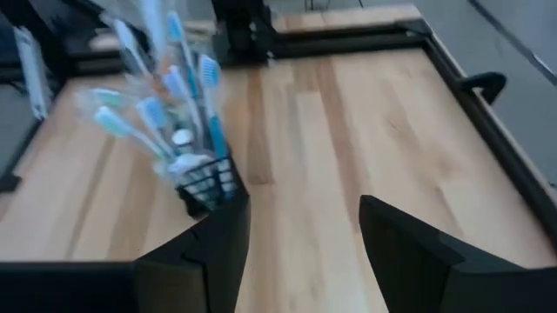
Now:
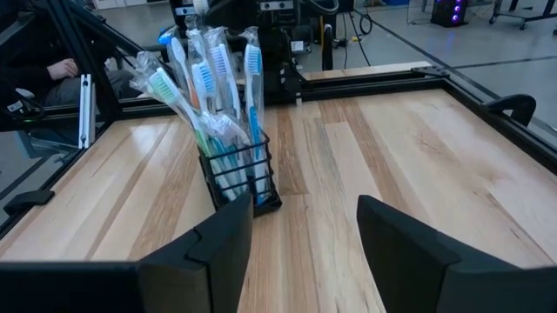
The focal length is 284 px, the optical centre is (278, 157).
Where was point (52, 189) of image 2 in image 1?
[18, 175]
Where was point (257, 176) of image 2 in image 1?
[222, 180]
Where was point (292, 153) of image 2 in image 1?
[262, 132]
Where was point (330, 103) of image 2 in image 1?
[304, 64]
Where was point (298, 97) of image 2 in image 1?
[270, 57]
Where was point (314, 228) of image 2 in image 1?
[278, 222]
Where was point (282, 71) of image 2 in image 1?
[253, 28]
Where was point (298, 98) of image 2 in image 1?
[270, 58]
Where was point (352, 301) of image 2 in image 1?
[304, 295]
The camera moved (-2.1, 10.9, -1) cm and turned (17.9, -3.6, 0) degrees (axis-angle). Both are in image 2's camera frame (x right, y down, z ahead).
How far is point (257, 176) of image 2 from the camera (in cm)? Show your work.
Same point in image 1: (222, 180)
Lens distortion: small
With the camera's turn undone = (222, 180) rotated by (-17.9, 3.6, 0) degrees = (237, 274)
Shift in y = 274 - 176 = 98 px
Pixels from centre = 274 - 157 = 117 px
Depth = (focal length * move down - pixels from centre * move ahead) / shift = (284 * 10.9 - 117 * (-1)) / 98 = (3095.6 - (-117)) / 98 = 3212.6 / 98 = 32.8 cm
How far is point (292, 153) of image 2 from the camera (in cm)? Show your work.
Same point in image 1: (262, 132)
Lens distortion: small
With the camera's turn undone = (262, 132) rotated by (-17.9, 3.6, 0) degrees = (280, 222)
Shift in y = 222 - 153 = 69 px
Pixels from centre = 222 - 157 = 65 px
Depth = (focal length * move down - pixels from centre * move ahead) / shift = (284 * 10.9 - 65 * (-1)) / 69 = (3095.6 - (-65)) / 69 = 3160.6 / 69 = 45.8 cm
